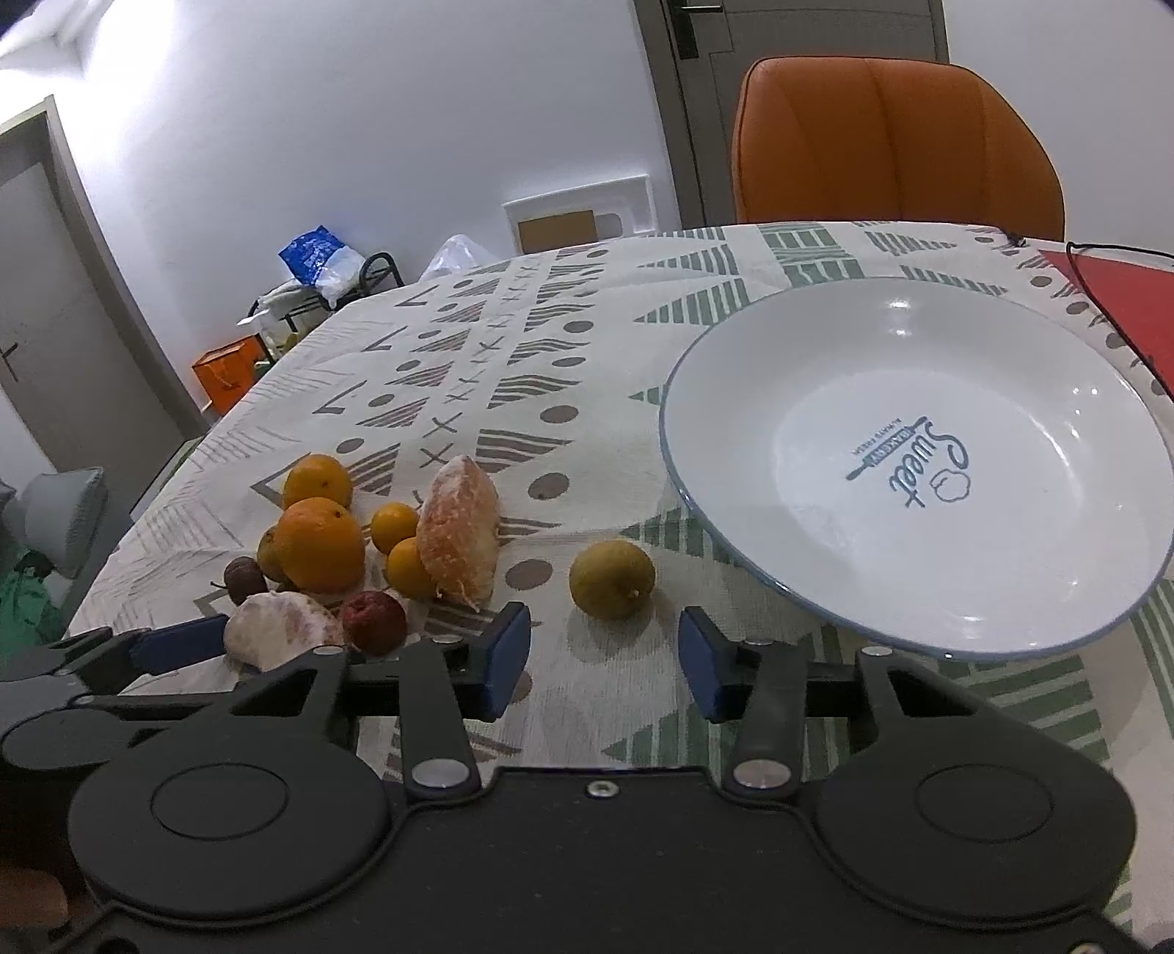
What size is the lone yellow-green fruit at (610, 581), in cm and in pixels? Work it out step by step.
True size ≈ 2.9 cm
Edge pixels: (568, 588), (656, 574)
Size in pixels = sqrt((656 - 568)^2 + (588 - 574)^2) = 89 px
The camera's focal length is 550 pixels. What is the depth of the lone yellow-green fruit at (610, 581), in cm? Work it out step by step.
Distance from the camera = focal length * true size / size in pixels = 550 * 2.9 / 89 = 17.9 cm
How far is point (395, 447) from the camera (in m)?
0.277
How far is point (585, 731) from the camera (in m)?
0.153
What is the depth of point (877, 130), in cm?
53.2
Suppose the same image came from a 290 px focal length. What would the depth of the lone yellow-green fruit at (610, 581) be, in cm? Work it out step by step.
Distance from the camera = focal length * true size / size in pixels = 290 * 2.9 / 89 = 9.4 cm
